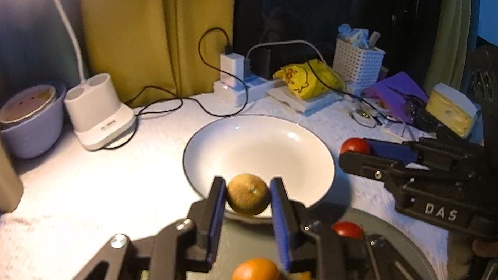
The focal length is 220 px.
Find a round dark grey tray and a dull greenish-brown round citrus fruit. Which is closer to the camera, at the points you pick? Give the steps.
Round dark grey tray: at (400, 242), depth ≈ 17.6 cm
Dull greenish-brown round citrus fruit: at (248, 194), depth ≈ 10.6 cm
Depths: 10.6 < 17.6
Closer to the camera: dull greenish-brown round citrus fruit
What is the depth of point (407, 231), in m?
0.189
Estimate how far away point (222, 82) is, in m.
0.419
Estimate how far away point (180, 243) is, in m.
0.066
